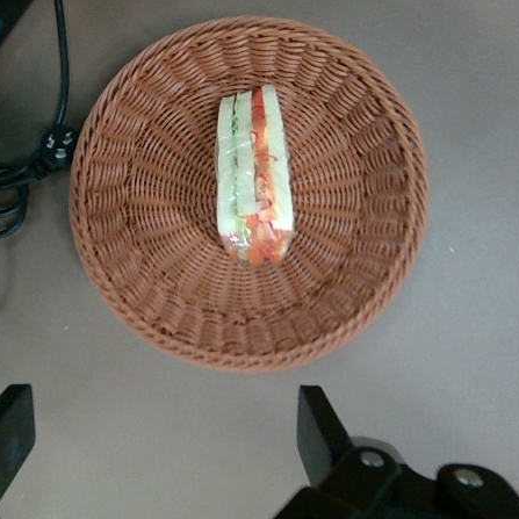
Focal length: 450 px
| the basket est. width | 29.0 cm |
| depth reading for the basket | 42.6 cm |
